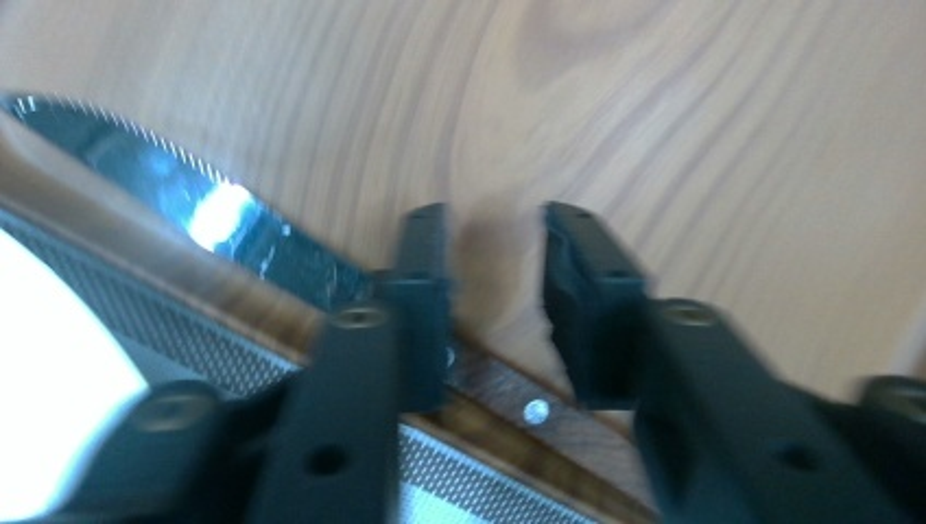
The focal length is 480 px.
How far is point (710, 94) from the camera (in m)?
0.13
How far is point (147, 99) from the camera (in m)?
0.11
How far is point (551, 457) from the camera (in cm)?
12.8
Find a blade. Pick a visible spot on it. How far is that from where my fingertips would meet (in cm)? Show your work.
Where the fingertips would meet: pixel (484, 241), depth ≈ 10.8 cm
Blade: pixel (226, 221), depth ≈ 11.5 cm
Ahead = object depth - fingertip depth = 11.5 - 10.8 = 0.7 cm
Right of the fingertips ≈ -6.2 cm
Down from the fingertips ≈ -0.5 cm
Total distance = √(ahead² + right² + down²) = √(0.7² + (-6.2)² + (-0.5)²) = 6.3 cm
